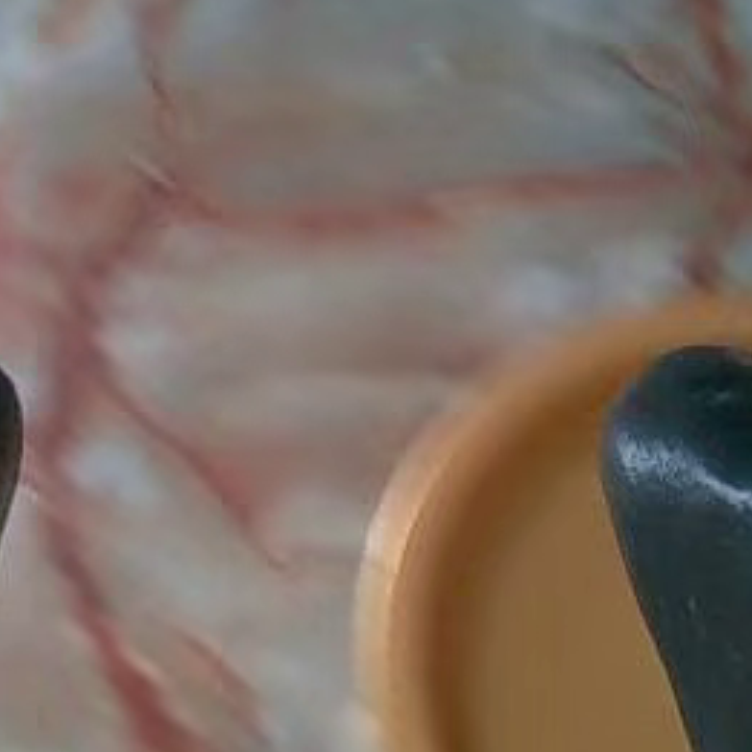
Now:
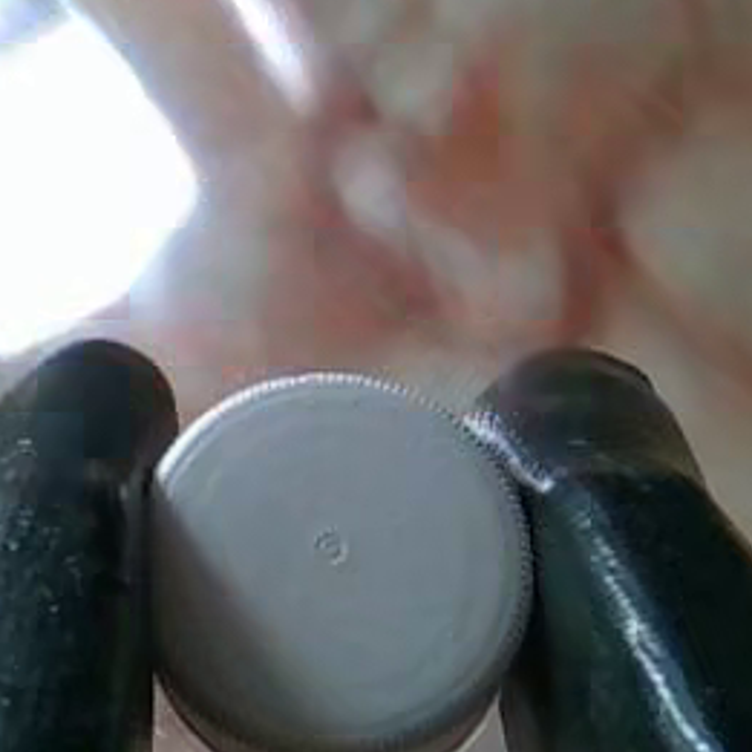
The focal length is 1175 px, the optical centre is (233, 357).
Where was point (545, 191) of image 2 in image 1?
[36, 305]
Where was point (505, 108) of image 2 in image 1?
[3, 223]
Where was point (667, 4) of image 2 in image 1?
[144, 128]
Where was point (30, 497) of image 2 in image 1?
on the gripper
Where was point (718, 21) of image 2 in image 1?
[186, 146]
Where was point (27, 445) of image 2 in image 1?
on the gripper
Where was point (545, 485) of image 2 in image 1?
on the gripper
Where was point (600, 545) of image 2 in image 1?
on the gripper
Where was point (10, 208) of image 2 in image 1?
out of view
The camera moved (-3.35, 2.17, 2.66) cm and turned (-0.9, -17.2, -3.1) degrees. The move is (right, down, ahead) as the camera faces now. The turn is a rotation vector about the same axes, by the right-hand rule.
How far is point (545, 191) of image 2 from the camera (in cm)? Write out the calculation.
Same point in image 1: (36, 305)
Lens distortion: small
Corrected for the turn = (36, 305) rotated by (0.9, 17.2, 3.1) degrees = (395, 286)
Disparity in x = 395 - 545 = -150 px
Pixels from centre = 395 - 233 = 162 px
Depth = (focal length · move right - pixels from centre · move ahead) / disparity = (1175 · (-3.35) - 162 · 2.66) / (-150) = (-3936.25 - 430.92) / (-150) = -4367.17 / (-150) = 29.1 cm
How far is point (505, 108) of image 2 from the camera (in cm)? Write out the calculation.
Same point in image 1: (3, 223)
Lens distortion: small
Corrected for the turn = (3, 223) rotated by (0.9, 17.2, 3.1) degrees = (367, 203)
Disparity in x = 367 - 505 = -138 px
Pixels from centre = 367 - 233 = 134 px
Depth = (focal length · move right - pixels from centre · move ahead) / disparity = (1175 · (-3.35) - 134 · 2.66) / (-138) = (-3936.25 - 356.44) / (-138) = -4292.69 / (-138) = 31.1 cm
